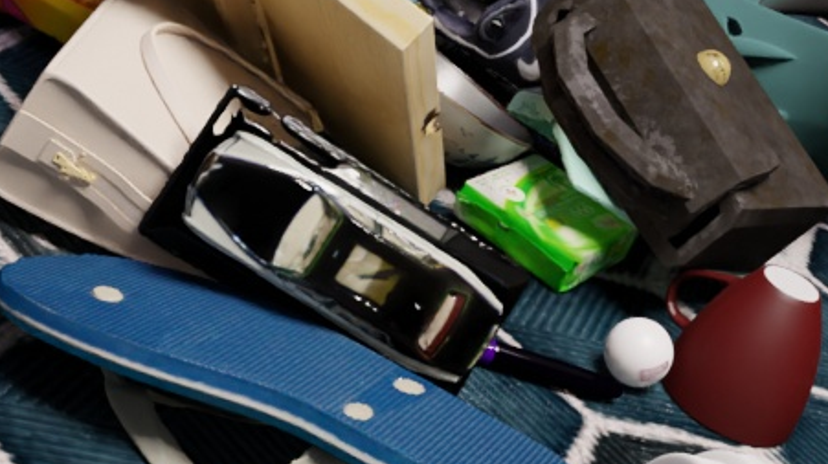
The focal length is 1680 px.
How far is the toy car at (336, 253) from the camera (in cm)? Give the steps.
Edges: (186, 152), (493, 342)
Actual size across the view ~ 18.0 cm
Size in pixels = sqrt((493 - 186)**2 + (342 - 152)**2) = 361 px
Depth = focal length * actual size / size in pixels = 1680 * 18.0 / 361 = 83.8 cm
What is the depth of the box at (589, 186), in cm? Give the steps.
Edges: (518, 91), (652, 280)
Actual size across the view ~ 15.6 cm
Size in pixels = sqrt((652 - 518)**2 + (280 - 91)**2) = 232 px
Depth = focal length * actual size / size in pixels = 1680 * 15.6 / 232 = 113.0 cm
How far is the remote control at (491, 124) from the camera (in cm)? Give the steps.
Edges: (435, 67), (553, 153)
Actual size across the view ~ 10.9 cm
Size in pixels = sqrt((553 - 435)**2 + (153 - 67)**2) = 146 px
Depth = focal length * actual size / size in pixels = 1680 * 10.9 / 146 = 125.4 cm
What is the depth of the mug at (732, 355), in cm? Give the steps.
Edges: (769, 263), (769, 447)
Actual size across the view ~ 11.1 cm
Size in pixels = 447 - 263 = 184 px
Depth = focal length * actual size / size in pixels = 1680 * 11.1 / 184 = 101.3 cm
